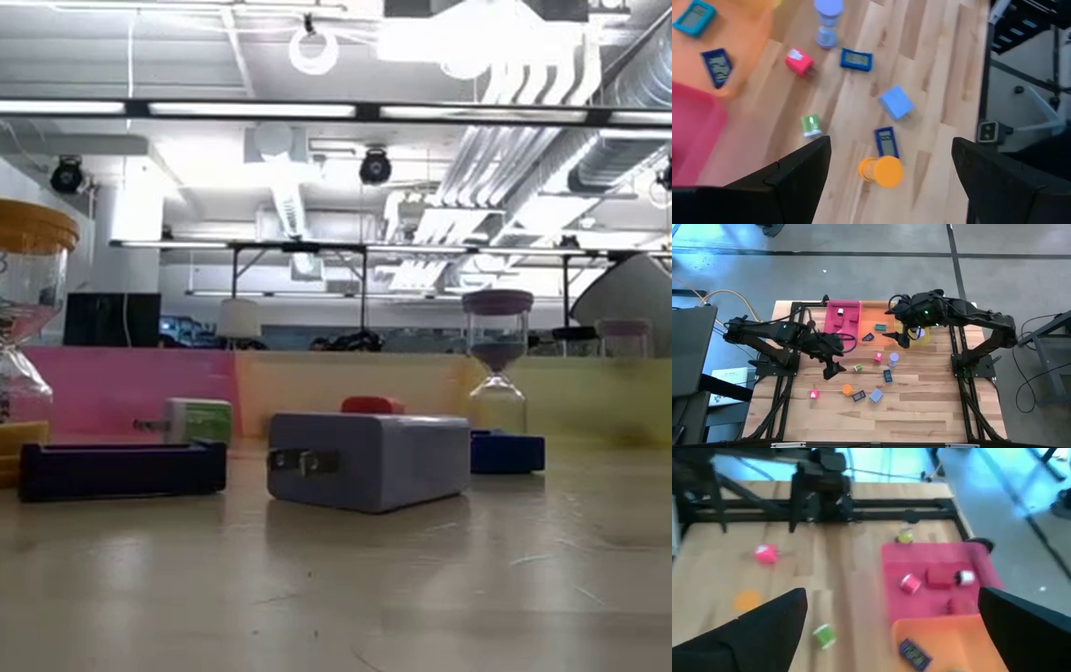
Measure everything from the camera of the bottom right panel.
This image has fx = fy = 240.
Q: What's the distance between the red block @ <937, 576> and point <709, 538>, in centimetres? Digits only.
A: 57.2
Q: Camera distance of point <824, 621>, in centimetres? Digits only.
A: 49.8
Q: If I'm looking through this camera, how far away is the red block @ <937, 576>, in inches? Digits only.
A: 22.0
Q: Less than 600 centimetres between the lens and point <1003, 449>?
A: Yes
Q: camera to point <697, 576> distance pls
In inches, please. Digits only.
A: 21.0
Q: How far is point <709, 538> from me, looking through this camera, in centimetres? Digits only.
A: 60.2
